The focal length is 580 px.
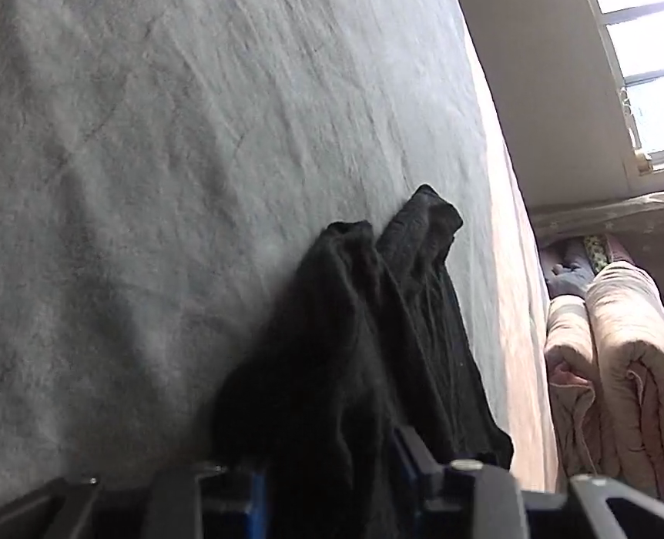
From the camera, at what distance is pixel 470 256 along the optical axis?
1.715 ft

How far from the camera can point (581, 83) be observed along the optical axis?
2.20 m

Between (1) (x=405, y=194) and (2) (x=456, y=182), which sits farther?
(2) (x=456, y=182)

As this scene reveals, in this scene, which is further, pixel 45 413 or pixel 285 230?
pixel 285 230

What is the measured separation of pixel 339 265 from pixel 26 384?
0.13 m

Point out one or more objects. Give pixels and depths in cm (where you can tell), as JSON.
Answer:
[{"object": "grey bed sheet", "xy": [30, 69], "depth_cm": 10.4}, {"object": "black garment", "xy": [377, 333]}]

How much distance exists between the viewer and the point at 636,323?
999 mm

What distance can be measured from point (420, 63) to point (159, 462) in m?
0.52

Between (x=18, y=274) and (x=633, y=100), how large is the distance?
2722mm

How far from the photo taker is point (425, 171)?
17.15 inches

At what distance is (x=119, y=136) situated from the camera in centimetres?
12.8

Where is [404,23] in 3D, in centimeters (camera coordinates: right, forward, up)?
(7.2, 53.3, 24.5)

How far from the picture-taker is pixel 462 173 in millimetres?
594

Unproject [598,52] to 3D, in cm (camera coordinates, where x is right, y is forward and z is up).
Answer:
(112.6, 214.5, 93.7)

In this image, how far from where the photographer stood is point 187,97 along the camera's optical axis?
15.8 cm

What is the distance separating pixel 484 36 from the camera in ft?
7.32

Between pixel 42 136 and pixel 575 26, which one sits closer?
pixel 42 136

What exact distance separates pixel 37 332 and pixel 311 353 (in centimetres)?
9.1
